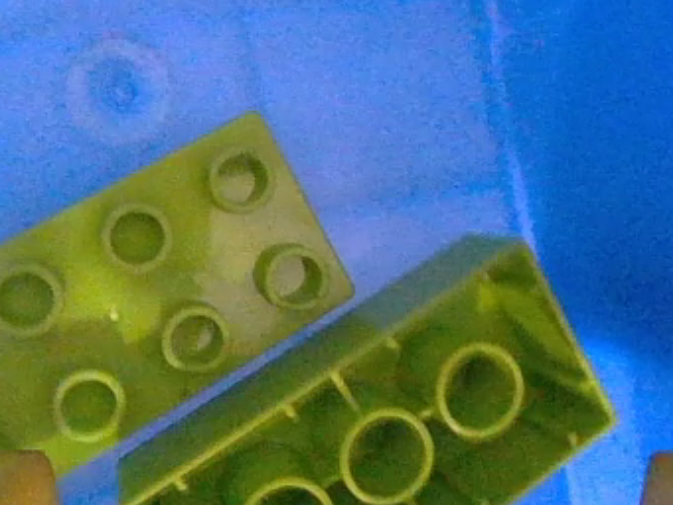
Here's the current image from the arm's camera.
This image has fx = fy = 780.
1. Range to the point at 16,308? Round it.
0.12 m.
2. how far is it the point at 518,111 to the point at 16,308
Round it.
0.10 m.
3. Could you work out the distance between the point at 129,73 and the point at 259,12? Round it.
0.03 m.
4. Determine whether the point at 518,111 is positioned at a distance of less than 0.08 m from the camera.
Nope.
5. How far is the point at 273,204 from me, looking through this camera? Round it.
0.13 m.
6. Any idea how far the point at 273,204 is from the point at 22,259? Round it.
0.04 m.
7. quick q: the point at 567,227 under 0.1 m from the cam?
Nope.
